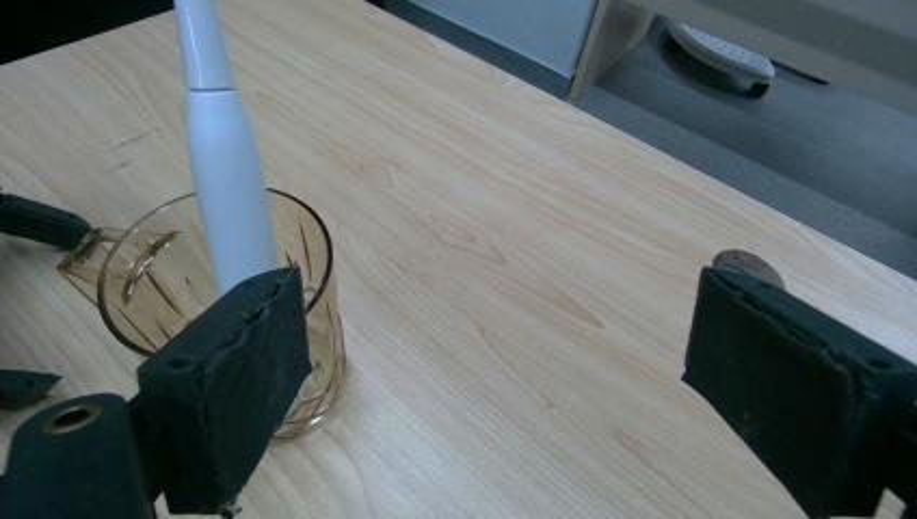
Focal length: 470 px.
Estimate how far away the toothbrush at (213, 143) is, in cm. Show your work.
Real size: about 2.2 cm
Edges: (188, 148), (254, 135)
Size in pixels = sqrt((254 - 188)^2 + (148 - 135)^2) = 67 px
Distance from the camera = focal length * real size / size in pixels = 470 * 2.2 / 67 = 15.4 cm
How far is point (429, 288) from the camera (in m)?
0.289
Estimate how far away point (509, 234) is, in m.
0.322
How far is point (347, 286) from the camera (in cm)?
28.4
